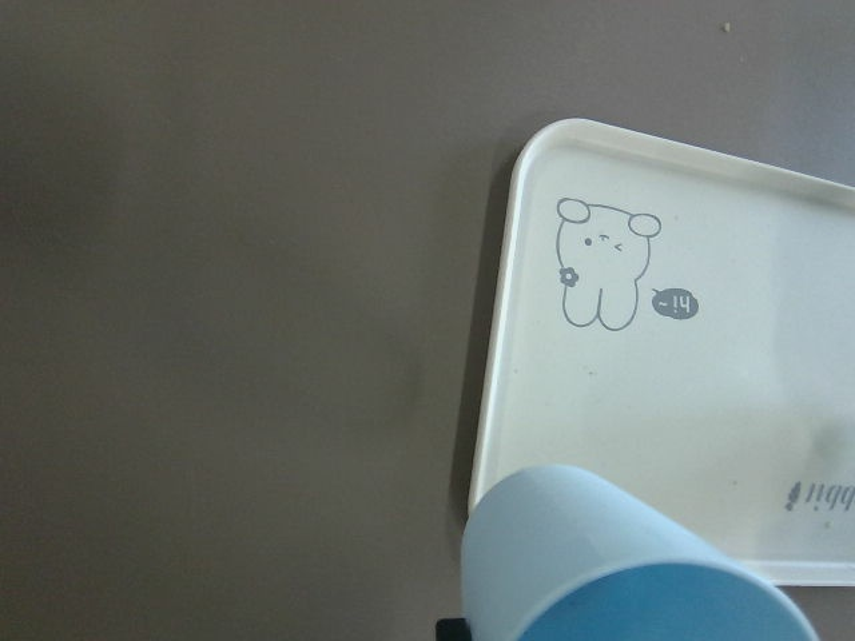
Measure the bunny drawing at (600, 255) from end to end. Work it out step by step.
Actual size ≈ 6.3 cm
Edge pixels: (586, 326), (611, 205)
Apparent size = √((611 − 586)² + (326 − 205)²) = 124 px
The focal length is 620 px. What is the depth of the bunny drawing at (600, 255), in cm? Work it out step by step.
Distance from the camera = focal length × actual size / apparent size = 620 × 6.3 / 124 = 31.5 cm
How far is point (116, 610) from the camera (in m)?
0.252
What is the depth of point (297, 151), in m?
0.275
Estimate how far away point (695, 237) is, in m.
0.331
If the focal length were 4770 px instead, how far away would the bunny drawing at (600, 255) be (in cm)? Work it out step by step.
Distance from the camera = focal length × actual size / apparent size = 4770 × 6.3 / 124 = 242.3 cm
